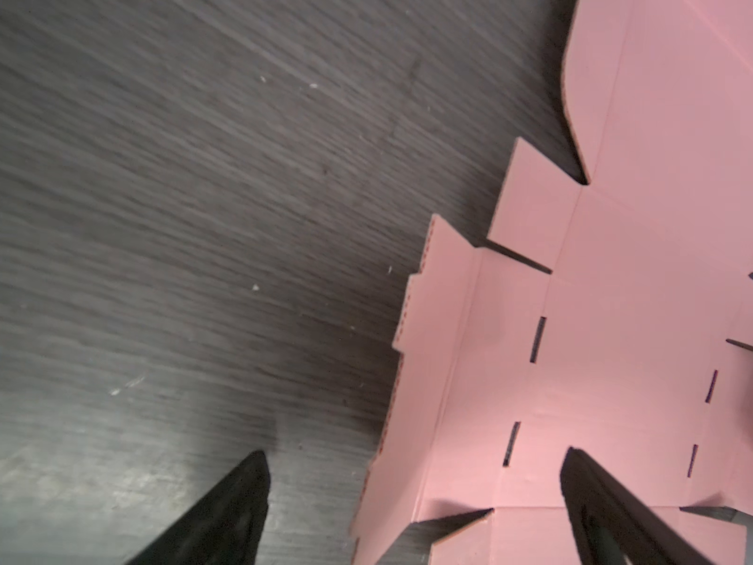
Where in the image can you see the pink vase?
This photo doesn't show any pink vase.
